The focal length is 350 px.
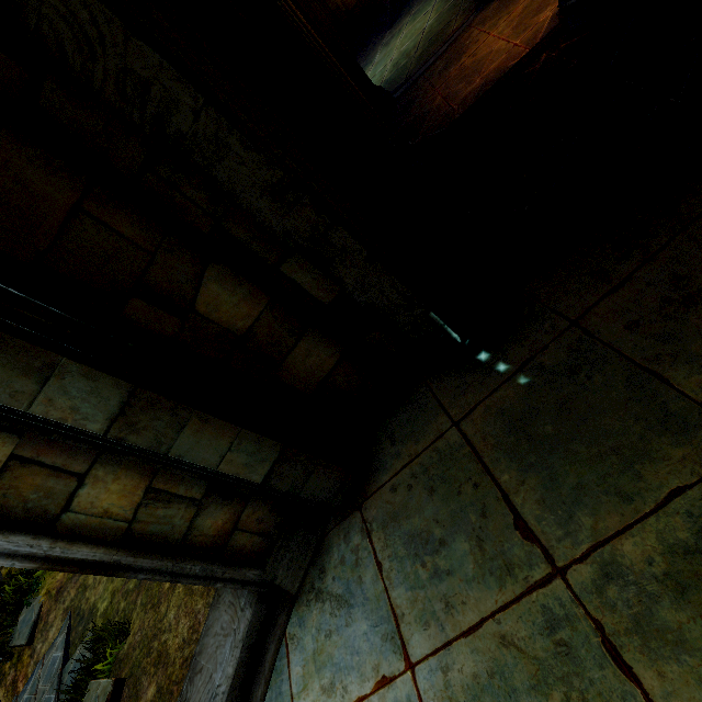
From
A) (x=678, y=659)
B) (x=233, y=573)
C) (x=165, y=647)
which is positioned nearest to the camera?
(x=678, y=659)

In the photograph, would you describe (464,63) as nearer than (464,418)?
No

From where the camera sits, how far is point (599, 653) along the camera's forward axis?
1.66 meters

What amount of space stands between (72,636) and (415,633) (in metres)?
7.15

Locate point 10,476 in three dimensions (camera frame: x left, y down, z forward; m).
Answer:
(2.03, 0.75, 2.10)

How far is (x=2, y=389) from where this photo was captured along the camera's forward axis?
5.72 ft

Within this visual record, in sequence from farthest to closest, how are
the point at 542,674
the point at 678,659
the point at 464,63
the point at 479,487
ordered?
1. the point at 464,63
2. the point at 479,487
3. the point at 542,674
4. the point at 678,659

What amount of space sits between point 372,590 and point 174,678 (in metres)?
3.23

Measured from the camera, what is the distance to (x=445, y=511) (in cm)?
250

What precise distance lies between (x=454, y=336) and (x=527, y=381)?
683 mm

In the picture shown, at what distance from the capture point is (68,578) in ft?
23.0

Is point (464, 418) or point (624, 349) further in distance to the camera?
point (464, 418)

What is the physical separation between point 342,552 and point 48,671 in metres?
6.82

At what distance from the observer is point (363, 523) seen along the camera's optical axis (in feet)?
9.69

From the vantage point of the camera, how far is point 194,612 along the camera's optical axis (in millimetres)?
4355

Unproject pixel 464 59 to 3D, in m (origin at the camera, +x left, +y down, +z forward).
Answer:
(-2.02, -5.17, 6.23)

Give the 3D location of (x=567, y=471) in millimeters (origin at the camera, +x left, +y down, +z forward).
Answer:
(-1296, 718, 2100)

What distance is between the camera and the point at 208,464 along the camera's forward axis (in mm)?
2381

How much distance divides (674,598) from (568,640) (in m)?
0.52

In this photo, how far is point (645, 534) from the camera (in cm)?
174

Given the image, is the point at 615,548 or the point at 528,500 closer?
the point at 615,548

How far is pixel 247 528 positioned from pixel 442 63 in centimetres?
861

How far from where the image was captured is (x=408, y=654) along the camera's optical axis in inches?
88.0
